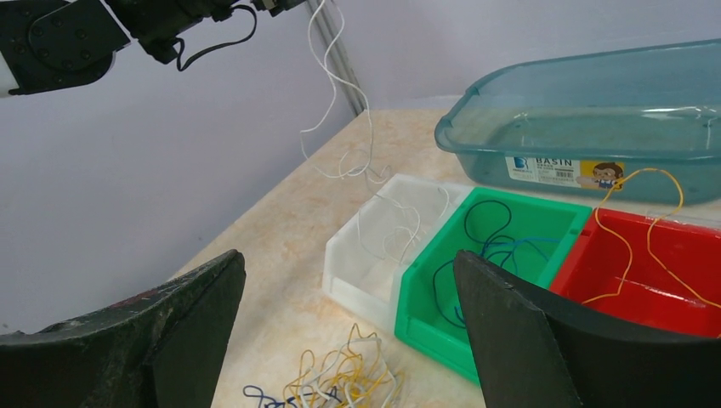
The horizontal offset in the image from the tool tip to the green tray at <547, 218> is 18.5 cm right.
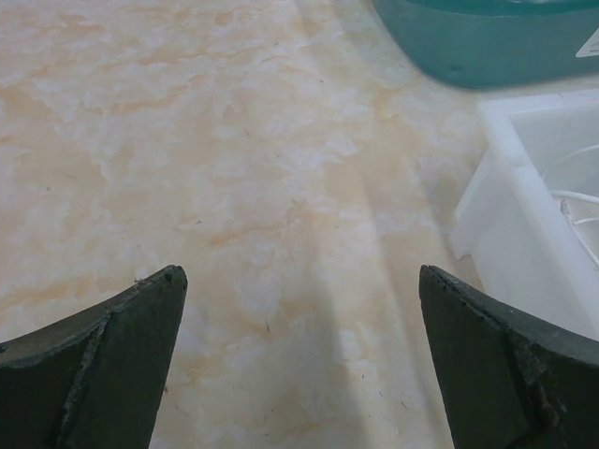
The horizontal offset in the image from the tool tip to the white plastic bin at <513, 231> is 9.1 cm right.
